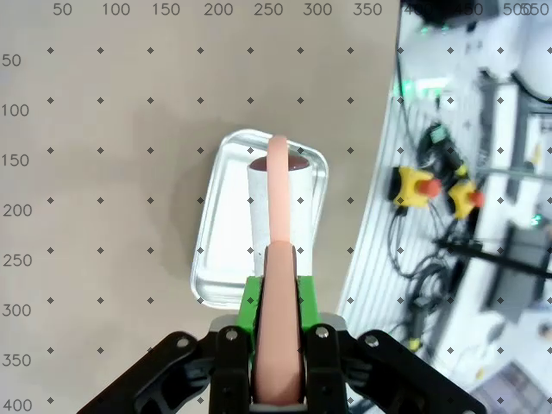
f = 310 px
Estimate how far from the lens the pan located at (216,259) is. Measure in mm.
The camera is 362 mm from the pan located at (216,259).
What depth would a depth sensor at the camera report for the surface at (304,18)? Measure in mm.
Roughly 352 mm from the viewpoint.
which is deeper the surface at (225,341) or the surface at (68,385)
The surface at (68,385), it's more distant.
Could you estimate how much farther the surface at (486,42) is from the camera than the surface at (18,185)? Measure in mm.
Close to 173 mm.
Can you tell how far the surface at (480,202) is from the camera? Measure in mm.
Somewhere near 681 mm.
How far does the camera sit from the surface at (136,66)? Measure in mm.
About 285 mm from the camera.
